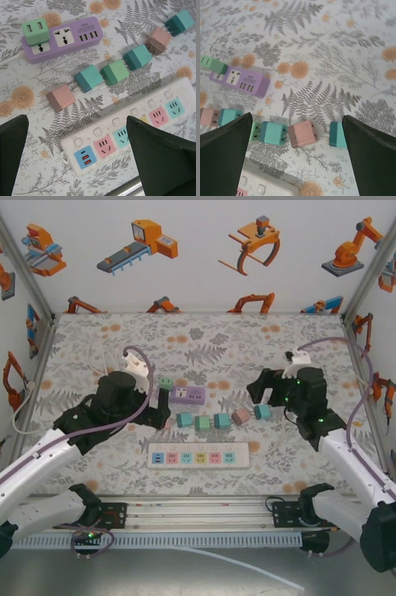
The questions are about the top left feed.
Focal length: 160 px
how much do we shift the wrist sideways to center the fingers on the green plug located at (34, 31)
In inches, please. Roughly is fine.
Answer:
Left: 3 in
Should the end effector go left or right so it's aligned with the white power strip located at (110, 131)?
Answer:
Right
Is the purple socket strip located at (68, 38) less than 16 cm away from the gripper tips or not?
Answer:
No
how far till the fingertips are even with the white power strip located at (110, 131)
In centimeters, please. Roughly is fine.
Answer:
7 cm
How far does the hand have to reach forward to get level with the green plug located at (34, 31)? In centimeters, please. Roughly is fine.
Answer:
17 cm
